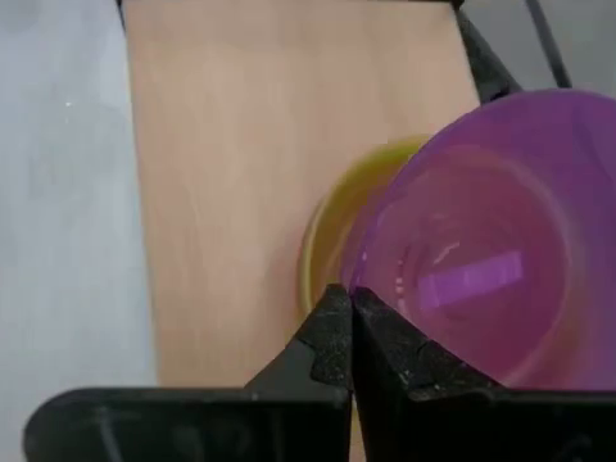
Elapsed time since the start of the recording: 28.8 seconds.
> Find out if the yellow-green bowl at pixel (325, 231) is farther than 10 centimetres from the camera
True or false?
True
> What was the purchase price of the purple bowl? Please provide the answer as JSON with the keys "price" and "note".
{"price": null, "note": "The purchase price cannot be determined from the photo."}
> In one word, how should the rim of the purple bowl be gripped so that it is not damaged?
Gently
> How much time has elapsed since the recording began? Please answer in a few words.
28.8 seconds
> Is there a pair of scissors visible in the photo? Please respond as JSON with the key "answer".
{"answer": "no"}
